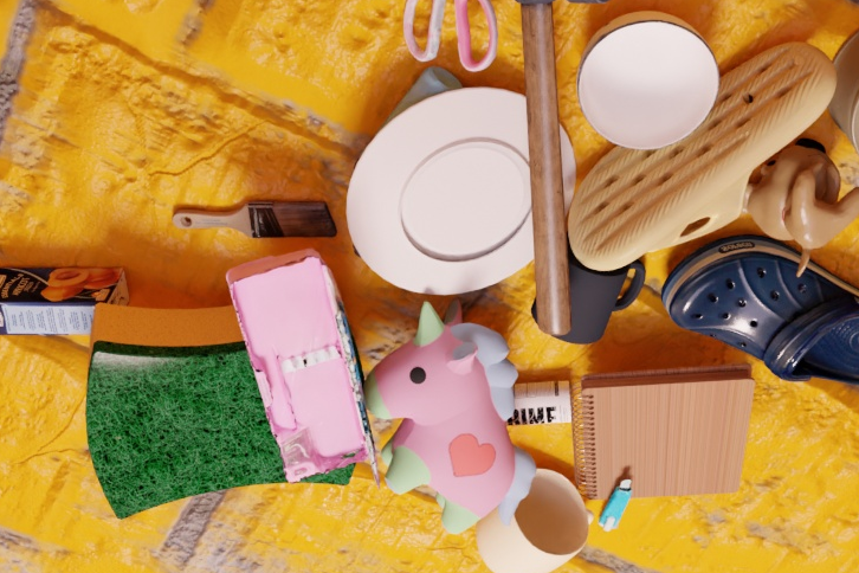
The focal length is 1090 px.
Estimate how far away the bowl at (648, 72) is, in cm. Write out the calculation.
Opposite edges: (576, 78), (720, 78)
Physical size ~ 11.7 cm
Size in pixels = 720 - 576 = 144 px
Depth = focal length * physical size / size in pixels = 1090 * 11.7 / 144 = 88.6 cm
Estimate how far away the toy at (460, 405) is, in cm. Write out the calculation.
Opposite edges: (425, 302), (470, 527)
Physical size ~ 21.4 cm
Size in pixels = sqrt((470 - 425)**2 + (527 - 302)**2) = 229 px
Depth = focal length * physical size / size in pixels = 1090 * 21.4 / 229 = 101.9 cm
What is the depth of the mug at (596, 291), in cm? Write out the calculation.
Opposite edges: (570, 249), (557, 338)
Physical size ~ 8.3 cm
Size in pixels = sqrt((570 - 557)**2 + (338 - 249)**2) = 90 px
Depth = focal length * physical size / size in pixels = 1090 * 8.3 / 90 = 100.5 cm
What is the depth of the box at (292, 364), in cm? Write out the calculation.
Opposite edges: (274, 256), (339, 469)
Physical size ~ 19.0 cm
Size in pixels = sqrt((339 - 274)**2 + (469 - 256)**2) = 223 px
Depth = focal length * physical size / size in pixels = 1090 * 19.0 / 223 = 92.9 cm
